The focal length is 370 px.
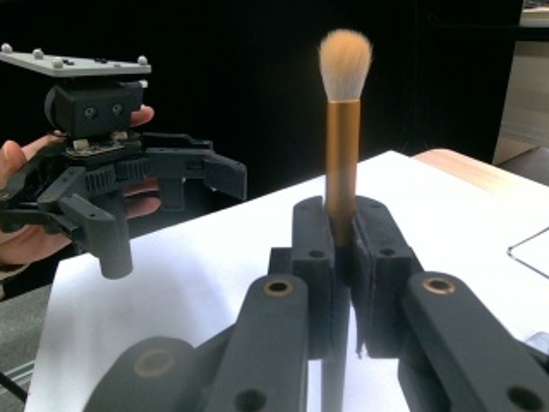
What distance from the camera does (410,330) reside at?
0.07 m

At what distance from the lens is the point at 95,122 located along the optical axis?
0.24 meters

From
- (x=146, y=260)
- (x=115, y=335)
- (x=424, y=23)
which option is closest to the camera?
(x=115, y=335)

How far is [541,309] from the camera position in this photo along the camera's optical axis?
275 mm

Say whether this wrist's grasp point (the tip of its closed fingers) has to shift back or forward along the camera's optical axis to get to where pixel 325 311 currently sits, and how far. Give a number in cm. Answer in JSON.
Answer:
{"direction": "back", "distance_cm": 3.3}

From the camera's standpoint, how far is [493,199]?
0.41 m

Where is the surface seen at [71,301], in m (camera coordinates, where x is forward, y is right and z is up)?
(0.399, -0.208, -0.098)

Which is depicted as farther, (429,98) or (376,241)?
(429,98)

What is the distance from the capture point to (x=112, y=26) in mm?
983

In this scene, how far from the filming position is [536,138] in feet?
4.68

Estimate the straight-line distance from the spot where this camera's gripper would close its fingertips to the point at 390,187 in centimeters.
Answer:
39.7

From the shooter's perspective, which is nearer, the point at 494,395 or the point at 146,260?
the point at 494,395

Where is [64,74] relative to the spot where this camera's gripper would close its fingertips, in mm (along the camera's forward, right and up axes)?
(106, -135, 82)

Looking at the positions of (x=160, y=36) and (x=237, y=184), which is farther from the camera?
(x=160, y=36)

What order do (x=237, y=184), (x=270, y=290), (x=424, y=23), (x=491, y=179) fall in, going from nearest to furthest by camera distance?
(x=270, y=290)
(x=237, y=184)
(x=491, y=179)
(x=424, y=23)

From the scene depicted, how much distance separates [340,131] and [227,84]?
3.831 feet

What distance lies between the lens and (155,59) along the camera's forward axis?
106.3cm

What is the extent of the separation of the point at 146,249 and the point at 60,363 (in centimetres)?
15.8

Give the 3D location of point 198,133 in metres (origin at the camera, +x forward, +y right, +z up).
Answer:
(1.200, -0.238, 0.231)

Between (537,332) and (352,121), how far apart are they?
0.27 metres

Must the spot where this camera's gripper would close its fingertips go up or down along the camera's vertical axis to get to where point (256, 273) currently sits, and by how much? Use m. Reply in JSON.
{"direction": "down", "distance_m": 0.061}

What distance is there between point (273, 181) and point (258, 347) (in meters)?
1.34

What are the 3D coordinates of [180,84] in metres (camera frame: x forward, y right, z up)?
(1.121, -0.273, 0.357)

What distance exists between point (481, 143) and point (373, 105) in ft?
1.42

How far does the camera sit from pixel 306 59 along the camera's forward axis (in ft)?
4.12

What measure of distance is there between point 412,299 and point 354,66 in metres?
0.05

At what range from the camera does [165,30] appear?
1050 mm
